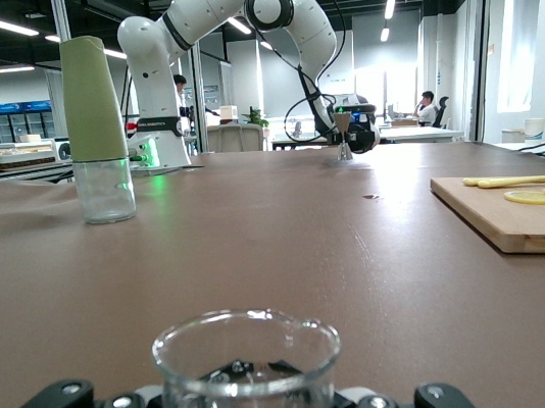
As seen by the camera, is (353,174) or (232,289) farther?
(353,174)

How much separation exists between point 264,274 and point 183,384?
21.5cm

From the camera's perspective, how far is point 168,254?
1.264 feet

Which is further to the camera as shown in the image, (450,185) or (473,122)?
(473,122)

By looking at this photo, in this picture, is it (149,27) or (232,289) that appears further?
(149,27)

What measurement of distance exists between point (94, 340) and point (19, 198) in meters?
0.681

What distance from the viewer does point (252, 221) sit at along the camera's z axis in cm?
49.4

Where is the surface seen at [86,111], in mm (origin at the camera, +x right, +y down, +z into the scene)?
(-235, -117, 515)

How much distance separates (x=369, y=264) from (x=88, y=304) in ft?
0.712

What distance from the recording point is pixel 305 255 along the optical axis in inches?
13.93

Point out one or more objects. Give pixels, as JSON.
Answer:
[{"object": "beaker", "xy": [247, 380]}]

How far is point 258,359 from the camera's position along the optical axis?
14.6cm

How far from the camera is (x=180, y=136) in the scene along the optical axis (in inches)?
44.86

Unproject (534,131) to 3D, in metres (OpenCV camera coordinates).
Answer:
(0.989, -0.276, 1.447)

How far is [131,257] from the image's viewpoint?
1.267ft

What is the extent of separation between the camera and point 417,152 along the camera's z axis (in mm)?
1248

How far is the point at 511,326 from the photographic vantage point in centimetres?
21.0

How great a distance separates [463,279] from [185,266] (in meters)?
0.227
